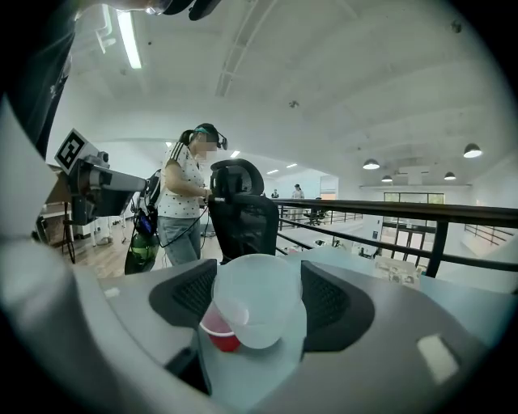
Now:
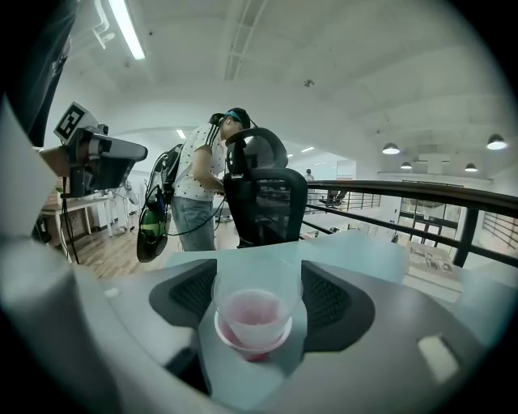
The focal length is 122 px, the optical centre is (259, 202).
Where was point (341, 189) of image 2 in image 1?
[318, 207]
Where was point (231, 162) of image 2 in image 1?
[214, 187]
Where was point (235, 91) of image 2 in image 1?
[225, 109]
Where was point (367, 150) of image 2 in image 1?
[347, 167]
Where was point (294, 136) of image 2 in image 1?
[278, 153]
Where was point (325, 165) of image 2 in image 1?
[309, 180]
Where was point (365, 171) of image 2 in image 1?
[347, 185]
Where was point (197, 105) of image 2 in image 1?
[186, 118]
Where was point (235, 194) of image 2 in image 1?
[219, 213]
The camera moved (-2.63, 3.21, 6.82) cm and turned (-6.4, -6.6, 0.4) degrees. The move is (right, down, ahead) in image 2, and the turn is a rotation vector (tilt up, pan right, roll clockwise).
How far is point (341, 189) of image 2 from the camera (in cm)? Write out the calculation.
Match in image 1: (318, 207)
Lens distortion: too large to triangulate
Depth by eye ≈ 77.5 cm
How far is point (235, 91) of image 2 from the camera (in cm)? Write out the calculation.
Match in image 1: (225, 109)
Lens distortion: too large to triangulate
Depth by eye ≈ 219.3 cm
